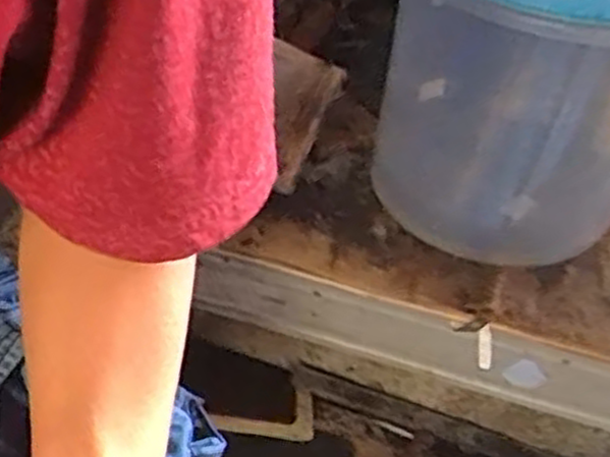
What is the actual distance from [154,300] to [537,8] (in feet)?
0.822

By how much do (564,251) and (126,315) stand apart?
0.367 metres

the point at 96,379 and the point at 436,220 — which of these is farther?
the point at 436,220

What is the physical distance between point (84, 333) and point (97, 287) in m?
0.021

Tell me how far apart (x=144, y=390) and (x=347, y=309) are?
0.269m

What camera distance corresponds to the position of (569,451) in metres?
1.337

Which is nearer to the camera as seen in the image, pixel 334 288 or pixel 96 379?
pixel 96 379

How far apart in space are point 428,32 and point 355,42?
0.917 feet

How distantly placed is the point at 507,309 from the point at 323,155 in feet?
0.579

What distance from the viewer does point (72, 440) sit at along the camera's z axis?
31.4cm

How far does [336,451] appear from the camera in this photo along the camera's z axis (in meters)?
1.350

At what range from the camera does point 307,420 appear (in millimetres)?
1337

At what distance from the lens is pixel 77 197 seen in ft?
0.987

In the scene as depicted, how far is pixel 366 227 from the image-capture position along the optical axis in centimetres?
58.4

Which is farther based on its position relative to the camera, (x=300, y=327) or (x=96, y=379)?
(x=300, y=327)

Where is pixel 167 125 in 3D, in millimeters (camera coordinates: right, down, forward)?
(-48, -35, 273)

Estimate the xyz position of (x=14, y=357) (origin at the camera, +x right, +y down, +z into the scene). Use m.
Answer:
(-0.146, 0.065, 0.378)

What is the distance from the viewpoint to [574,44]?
46.1 cm

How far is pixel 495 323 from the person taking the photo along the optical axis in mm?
525

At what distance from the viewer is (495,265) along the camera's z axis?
0.572m

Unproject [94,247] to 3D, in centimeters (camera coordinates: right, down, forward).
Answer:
(-8.6, 0.8, 31.4)
